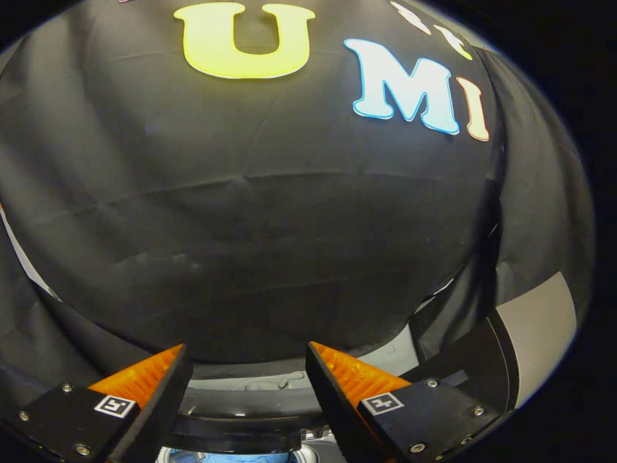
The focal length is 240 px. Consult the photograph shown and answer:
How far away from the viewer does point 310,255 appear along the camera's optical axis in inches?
25.91

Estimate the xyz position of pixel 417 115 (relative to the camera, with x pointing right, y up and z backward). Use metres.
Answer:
(0.339, 0.384, -0.556)

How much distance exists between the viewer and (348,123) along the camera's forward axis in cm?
53.2

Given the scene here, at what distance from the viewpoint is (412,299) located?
1.01 metres

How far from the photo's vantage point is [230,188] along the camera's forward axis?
0.50m

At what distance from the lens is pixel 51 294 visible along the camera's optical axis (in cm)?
31.4

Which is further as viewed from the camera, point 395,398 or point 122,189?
point 122,189

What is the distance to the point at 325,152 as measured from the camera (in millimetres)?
546

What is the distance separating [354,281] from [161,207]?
63.4 centimetres

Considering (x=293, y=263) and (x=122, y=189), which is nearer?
(x=122, y=189)

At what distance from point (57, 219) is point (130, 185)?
0.652 ft

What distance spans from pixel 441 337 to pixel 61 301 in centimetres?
158.9

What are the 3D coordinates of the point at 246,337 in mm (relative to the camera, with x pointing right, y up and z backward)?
(-204, -434, -745)

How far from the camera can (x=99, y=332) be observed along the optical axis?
1.440ft

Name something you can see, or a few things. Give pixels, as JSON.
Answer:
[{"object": "washing machine", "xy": [247, 406]}, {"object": "white strip", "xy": [18, 249]}]

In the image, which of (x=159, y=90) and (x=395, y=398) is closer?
(x=395, y=398)

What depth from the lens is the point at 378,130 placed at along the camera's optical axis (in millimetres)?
559

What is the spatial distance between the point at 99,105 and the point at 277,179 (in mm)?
449
